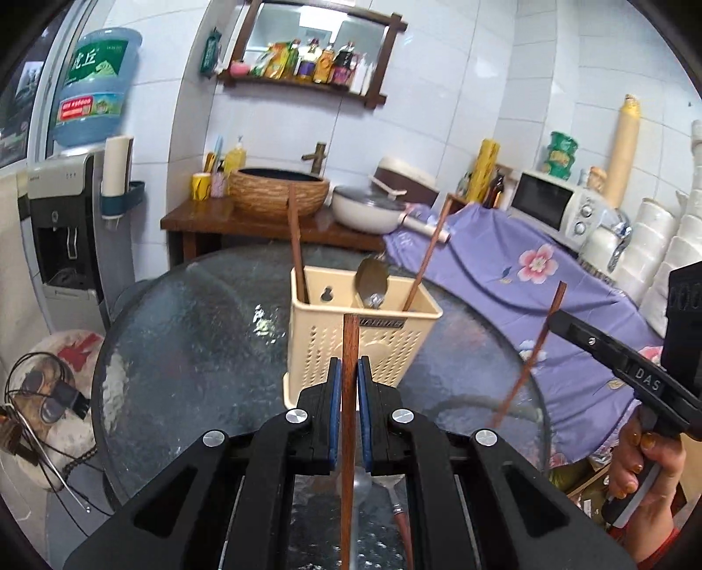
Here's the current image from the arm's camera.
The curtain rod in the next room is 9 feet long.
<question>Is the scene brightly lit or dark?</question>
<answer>The scene is brightly lit.</answer>
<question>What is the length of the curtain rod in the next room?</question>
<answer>The curtain rod in the next room is 9 feet long.</answer>
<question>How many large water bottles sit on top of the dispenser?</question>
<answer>One</answer>
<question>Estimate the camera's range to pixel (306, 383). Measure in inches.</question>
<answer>10.7</answer>
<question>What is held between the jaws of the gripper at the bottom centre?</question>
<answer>A thin brown stick</answer>
